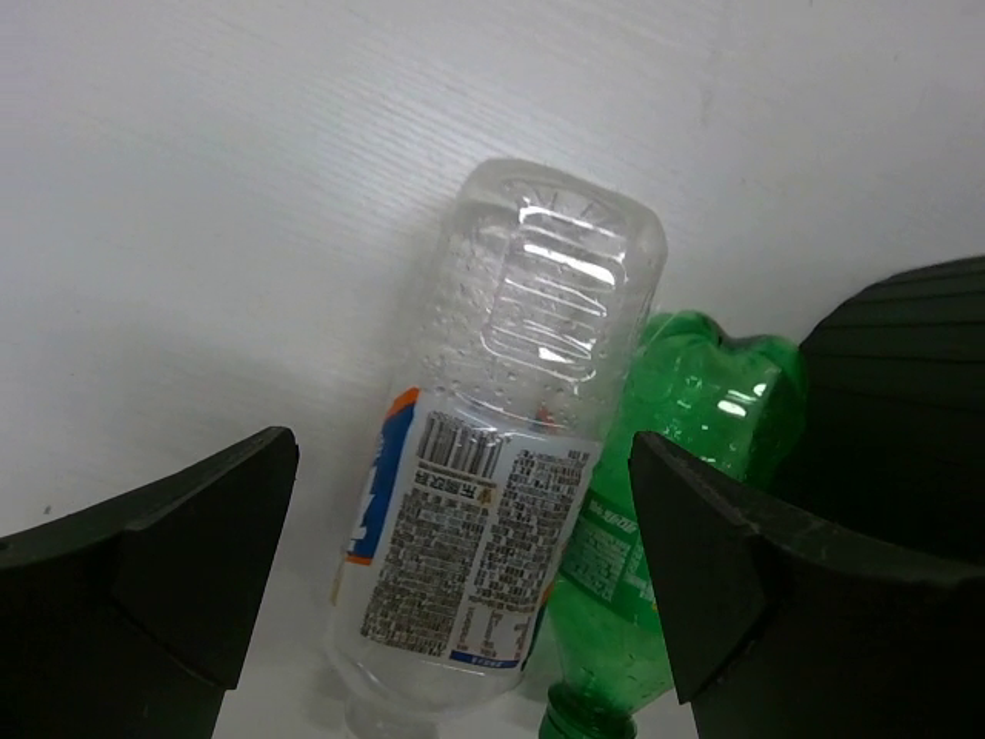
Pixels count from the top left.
In the photo, does the green bottle at (724,396) appear to the left of the hand? nope
What is the fingertip distance to the white barcode label at (477,524)? 2.6 centimeters
How far must you still advance to be level with the green bottle at (724,396)? 2.7 centimeters
